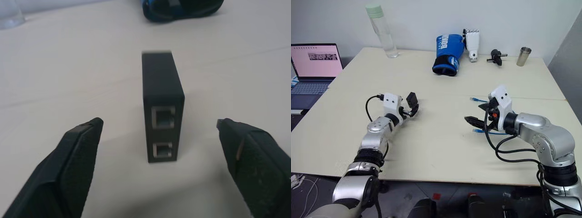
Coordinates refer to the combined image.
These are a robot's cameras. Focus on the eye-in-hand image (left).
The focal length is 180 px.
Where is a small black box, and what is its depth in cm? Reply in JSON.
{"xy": [161, 90], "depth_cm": 8.7}
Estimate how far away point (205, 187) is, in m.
0.096
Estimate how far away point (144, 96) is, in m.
0.085
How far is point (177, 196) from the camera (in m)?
0.097
